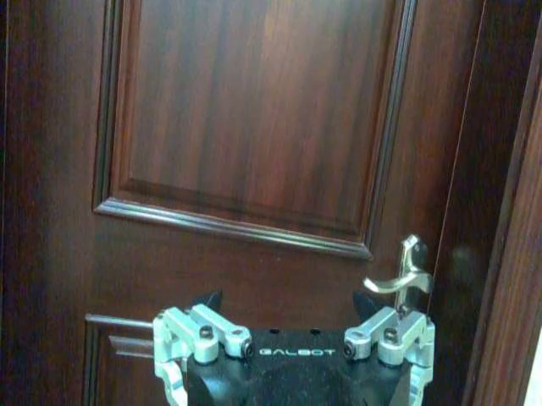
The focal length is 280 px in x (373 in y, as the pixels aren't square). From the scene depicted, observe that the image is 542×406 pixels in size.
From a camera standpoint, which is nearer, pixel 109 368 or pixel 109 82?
pixel 109 82

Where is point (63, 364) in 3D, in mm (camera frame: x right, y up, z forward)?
(-333, -186, 427)

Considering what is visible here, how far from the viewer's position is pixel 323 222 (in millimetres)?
449

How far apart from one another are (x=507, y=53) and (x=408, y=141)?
153mm

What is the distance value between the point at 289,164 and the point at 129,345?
0.33 meters

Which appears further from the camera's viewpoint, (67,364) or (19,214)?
(67,364)

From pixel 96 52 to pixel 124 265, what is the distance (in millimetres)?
235

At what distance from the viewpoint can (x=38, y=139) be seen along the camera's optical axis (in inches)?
15.27

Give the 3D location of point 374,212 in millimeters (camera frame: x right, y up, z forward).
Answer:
(162, -7, 455)

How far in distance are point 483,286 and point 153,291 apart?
0.49 metres

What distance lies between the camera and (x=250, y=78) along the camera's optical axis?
0.41m

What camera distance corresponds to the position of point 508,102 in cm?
38.7

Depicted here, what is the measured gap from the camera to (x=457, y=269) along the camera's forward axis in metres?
0.43

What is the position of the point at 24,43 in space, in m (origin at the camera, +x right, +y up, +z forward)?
(-0.343, 0.166, 0.372)

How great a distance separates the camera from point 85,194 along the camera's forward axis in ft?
1.33

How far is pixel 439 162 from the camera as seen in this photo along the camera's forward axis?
0.46m

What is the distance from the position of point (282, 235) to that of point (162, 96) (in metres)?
0.24

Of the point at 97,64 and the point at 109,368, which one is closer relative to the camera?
the point at 97,64

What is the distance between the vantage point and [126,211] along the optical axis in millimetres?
412

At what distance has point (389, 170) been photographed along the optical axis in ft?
1.48

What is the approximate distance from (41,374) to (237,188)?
1.229 feet
